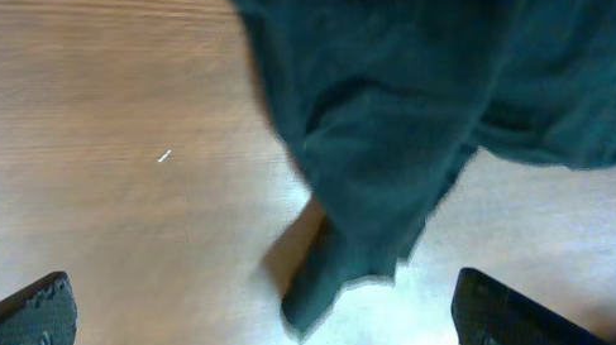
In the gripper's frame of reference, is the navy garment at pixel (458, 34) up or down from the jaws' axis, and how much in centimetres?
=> The navy garment at pixel (458, 34) is 3.6 cm up.
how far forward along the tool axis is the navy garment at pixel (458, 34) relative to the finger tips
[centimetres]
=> Approx. 12.2 cm.
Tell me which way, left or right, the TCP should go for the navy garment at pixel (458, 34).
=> Easy: right.
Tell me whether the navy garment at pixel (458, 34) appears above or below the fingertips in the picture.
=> In the picture, the navy garment at pixel (458, 34) is above the fingertips.
